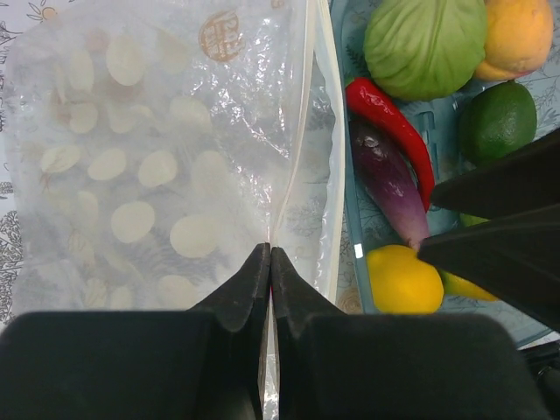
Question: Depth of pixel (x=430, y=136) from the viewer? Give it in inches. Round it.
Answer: approx. 14 inches

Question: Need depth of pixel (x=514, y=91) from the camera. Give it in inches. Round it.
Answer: approx. 13 inches

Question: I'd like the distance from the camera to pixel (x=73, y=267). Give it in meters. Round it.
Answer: approx. 0.30 meters

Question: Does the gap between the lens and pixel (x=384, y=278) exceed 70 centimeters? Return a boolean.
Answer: false

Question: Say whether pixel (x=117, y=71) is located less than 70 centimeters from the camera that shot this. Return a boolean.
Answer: true

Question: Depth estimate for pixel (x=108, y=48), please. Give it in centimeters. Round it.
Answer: approx. 28 centimeters

